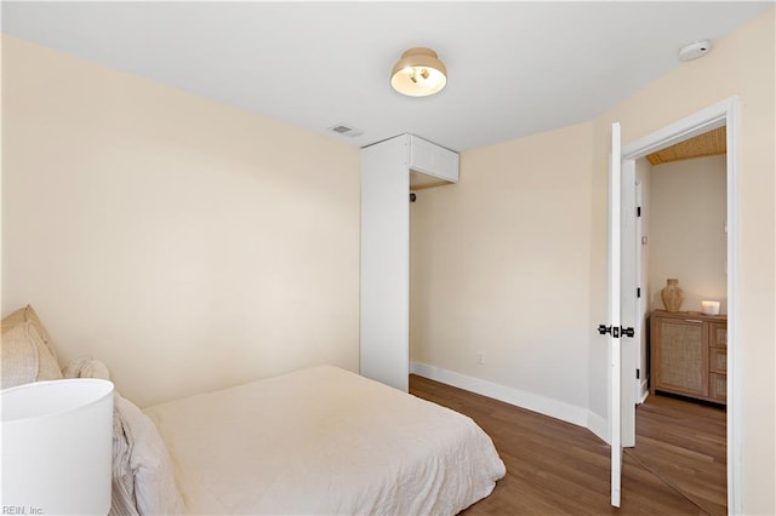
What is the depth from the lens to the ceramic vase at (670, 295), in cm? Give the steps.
Edges: (671, 278), (671, 312)
True size across the line of sight ≈ 34.5 cm
Size in the image = 312 - 278 = 34 px
Focal length ≈ 360 px
Distance = focal length × true size / size in the image = 360 × 34.5 / 34 = 365.3 cm
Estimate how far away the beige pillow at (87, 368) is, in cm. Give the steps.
Edges: (63, 371), (110, 374)
True size across the line of sight ≈ 22.9 cm
Size in the image = √((110 - 63)² + (374 - 371)²) = 47 px
Distance = focal length × true size / size in the image = 360 × 22.9 / 47 = 175.4 cm
